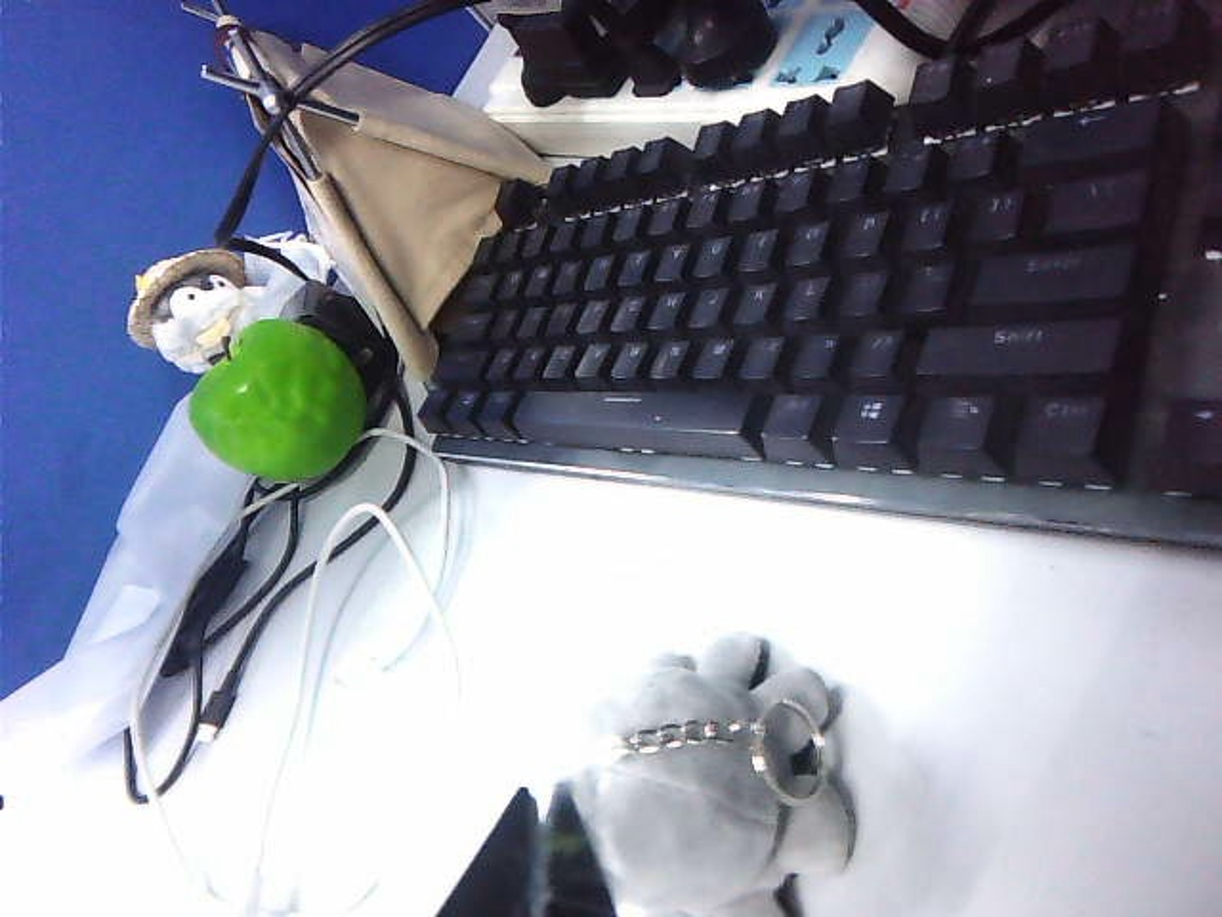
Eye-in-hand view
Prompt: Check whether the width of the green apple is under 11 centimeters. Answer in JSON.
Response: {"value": true}

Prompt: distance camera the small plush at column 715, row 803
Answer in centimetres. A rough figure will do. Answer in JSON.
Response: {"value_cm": 20}

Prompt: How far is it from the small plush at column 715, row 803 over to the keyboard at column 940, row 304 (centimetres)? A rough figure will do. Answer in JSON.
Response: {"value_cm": 13}

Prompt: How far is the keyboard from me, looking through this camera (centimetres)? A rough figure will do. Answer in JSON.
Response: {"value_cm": 22}

